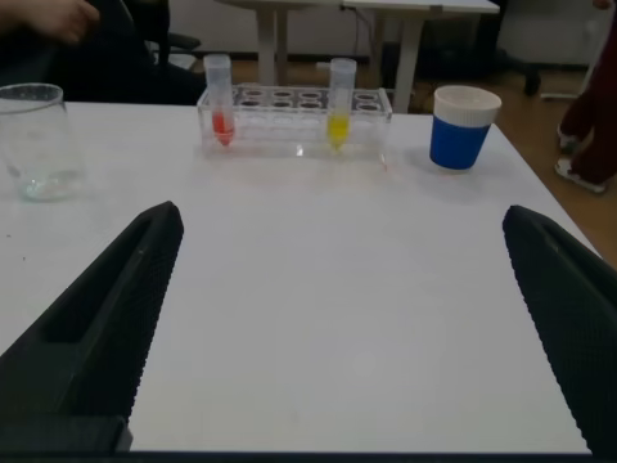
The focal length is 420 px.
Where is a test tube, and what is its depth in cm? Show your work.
Position in the image: (216, 62)
Edges: (217, 54), (222, 144)
Size in the image = sqrt((222 - 217)^2 + (144 - 54)^2) = 90 px
Physical size: about 10.9 cm
Distance = focal length * physical size / size in the image = 420 * 10.9 / 90 = 50.9 cm
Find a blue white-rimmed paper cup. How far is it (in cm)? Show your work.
Position in the image: (467, 104)
Edges: (462, 168), (468, 86)
Size in the image = sqrt((468 - 462)^2 + (168 - 86)^2) = 82 px
Physical size: about 10.3 cm
Distance = focal length * physical size / size in the image = 420 * 10.3 / 82 = 52.8 cm
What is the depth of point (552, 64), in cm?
329.7
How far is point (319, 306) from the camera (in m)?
0.361
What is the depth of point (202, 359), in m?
0.316
